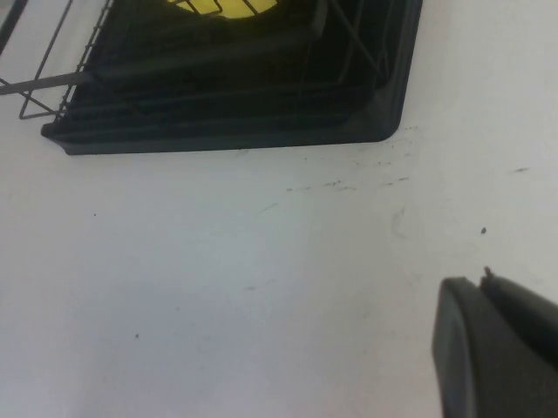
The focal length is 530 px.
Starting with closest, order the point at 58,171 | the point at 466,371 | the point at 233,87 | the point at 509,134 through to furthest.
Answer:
the point at 466,371, the point at 509,134, the point at 233,87, the point at 58,171

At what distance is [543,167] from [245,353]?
9.90 inches

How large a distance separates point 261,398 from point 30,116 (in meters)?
0.548

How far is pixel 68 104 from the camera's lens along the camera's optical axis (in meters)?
0.657

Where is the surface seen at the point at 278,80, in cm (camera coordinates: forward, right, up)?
(48.0, 0.6, 12.3)

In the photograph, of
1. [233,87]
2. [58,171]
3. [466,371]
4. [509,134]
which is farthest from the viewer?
[58,171]

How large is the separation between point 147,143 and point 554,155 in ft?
1.248

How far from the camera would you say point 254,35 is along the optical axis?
1.715ft

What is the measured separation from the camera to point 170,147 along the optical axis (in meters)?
0.552

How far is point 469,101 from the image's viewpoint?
0.398 metres

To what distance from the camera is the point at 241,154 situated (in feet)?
1.657

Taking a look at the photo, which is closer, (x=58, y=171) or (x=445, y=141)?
(x=445, y=141)

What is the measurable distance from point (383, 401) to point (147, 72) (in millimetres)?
412

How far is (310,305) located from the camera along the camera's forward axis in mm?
399

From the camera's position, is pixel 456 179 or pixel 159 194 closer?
pixel 456 179

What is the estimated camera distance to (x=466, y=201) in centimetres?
36.8

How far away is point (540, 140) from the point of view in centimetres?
35.8

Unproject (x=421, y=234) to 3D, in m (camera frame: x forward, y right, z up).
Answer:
(0.375, 0.106, -0.014)

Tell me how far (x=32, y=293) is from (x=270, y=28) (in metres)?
0.387

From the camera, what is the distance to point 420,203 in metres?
0.385

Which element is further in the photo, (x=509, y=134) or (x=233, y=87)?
(x=233, y=87)

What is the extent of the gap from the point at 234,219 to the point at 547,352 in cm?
39.8

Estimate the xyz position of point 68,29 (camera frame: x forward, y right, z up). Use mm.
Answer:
(808, -309, 283)
